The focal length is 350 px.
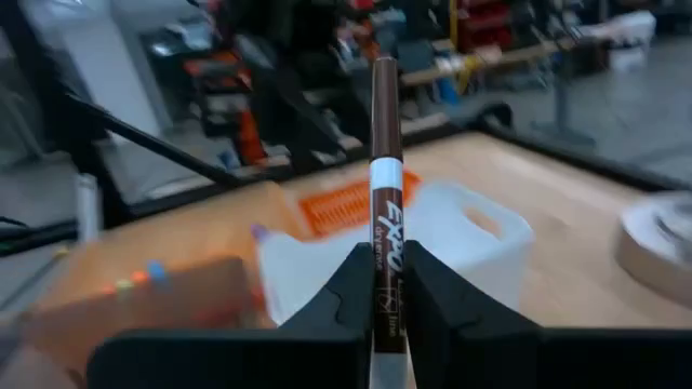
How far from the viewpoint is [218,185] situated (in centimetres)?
65.8

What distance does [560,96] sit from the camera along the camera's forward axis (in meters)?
2.606

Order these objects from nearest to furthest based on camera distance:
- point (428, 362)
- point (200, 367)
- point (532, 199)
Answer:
1. point (200, 367)
2. point (428, 362)
3. point (532, 199)

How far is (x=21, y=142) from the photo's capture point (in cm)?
426.0

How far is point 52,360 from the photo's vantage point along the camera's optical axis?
287mm

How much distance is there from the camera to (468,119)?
734 mm

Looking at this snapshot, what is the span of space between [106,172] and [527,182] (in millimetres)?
681

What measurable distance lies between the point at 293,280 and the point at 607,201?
0.366 m

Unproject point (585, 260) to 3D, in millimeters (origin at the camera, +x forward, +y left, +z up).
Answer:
(321, -220, -60)

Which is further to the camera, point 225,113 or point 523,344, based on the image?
point 225,113

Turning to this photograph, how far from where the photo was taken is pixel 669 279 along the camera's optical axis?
0.862 feet

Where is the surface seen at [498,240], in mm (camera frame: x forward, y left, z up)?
(278, -120, -35)

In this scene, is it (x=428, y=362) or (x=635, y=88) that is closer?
(x=428, y=362)

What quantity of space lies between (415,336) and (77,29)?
5193 mm

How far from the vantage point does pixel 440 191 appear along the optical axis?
352 mm

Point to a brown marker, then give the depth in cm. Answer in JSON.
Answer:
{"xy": [385, 162], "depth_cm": 10.5}

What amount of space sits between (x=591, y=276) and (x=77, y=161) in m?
0.728

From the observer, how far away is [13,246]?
2.021ft
